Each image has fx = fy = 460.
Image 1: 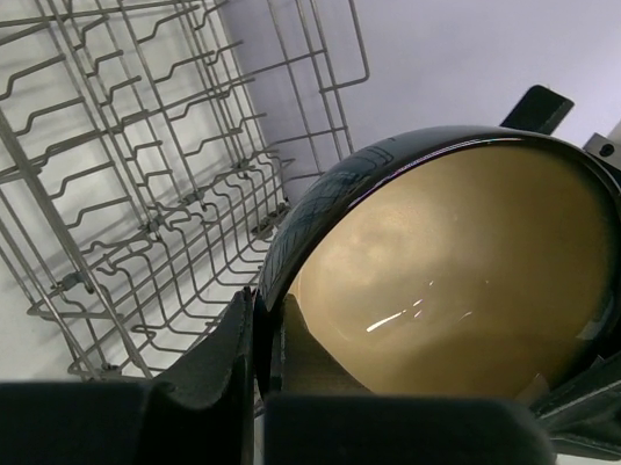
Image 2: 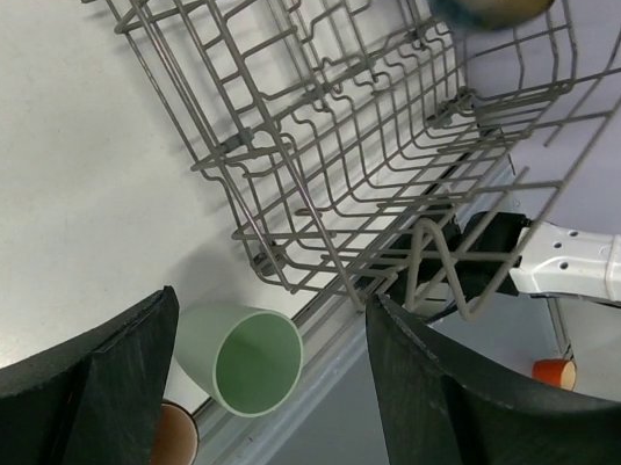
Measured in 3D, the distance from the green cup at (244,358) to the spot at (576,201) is 61 centimetres.
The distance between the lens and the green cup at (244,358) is 38 centimetres.
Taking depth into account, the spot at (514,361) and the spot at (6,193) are 79 centimetres apart.
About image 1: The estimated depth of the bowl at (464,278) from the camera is 18 centimetres.
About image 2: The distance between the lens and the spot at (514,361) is 80 centimetres.
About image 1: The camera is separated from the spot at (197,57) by 59 centimetres.
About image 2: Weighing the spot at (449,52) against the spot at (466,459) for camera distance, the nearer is the spot at (466,459).
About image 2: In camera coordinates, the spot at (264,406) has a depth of 33 centimetres.
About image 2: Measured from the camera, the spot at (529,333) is 83 centimetres away.
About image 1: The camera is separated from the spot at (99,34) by 48 centimetres.
